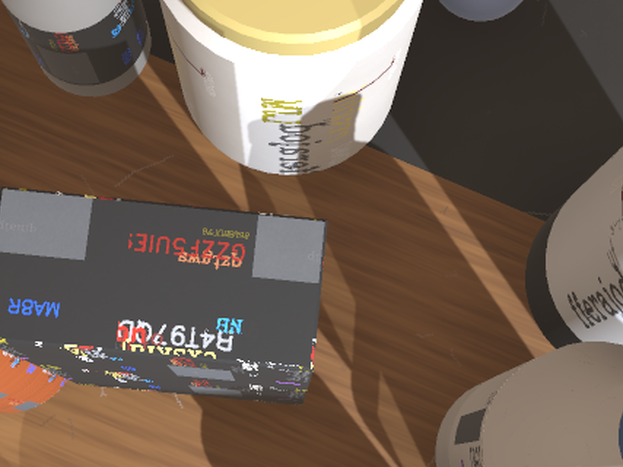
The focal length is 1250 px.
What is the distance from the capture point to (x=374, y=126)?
1.585ft

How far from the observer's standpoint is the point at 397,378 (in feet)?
1.61

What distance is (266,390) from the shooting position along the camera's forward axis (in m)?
0.42

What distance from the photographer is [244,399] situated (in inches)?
18.97

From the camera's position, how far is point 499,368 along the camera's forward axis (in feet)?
1.62

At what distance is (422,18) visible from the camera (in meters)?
0.52
